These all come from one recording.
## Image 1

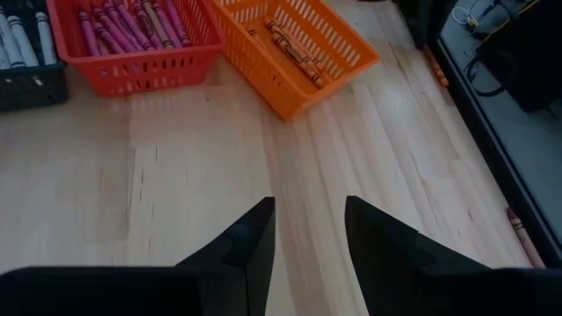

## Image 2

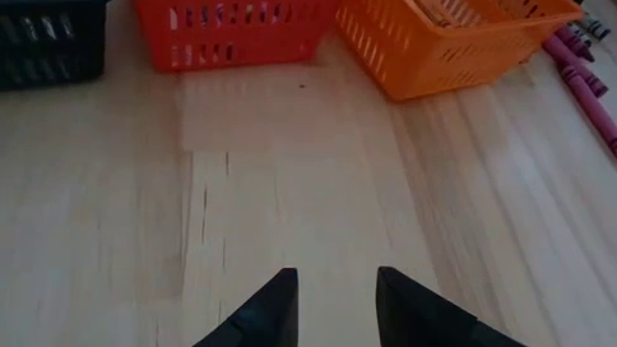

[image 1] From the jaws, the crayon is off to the left as seen in the photo.
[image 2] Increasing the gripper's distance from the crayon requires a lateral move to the left.
